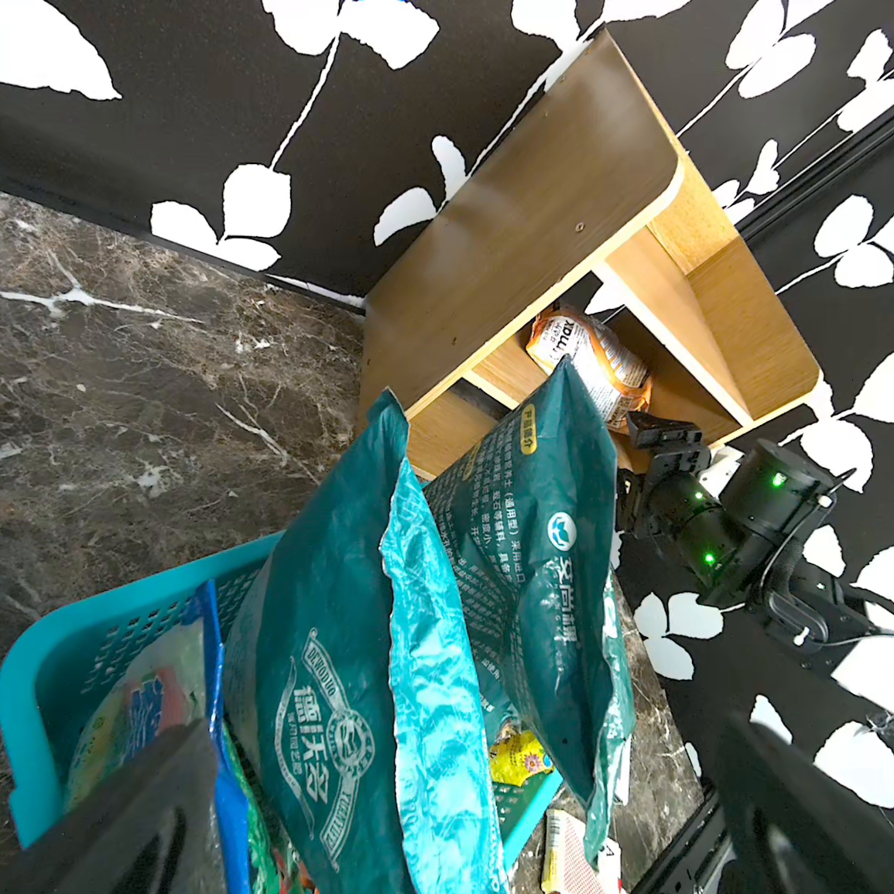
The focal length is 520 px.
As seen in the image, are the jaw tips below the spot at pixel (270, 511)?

yes

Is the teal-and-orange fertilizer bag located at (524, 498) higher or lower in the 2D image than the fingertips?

higher

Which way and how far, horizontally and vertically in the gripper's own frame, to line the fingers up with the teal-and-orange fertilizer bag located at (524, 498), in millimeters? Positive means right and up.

30, -55

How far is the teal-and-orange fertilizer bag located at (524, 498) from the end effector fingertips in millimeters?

181

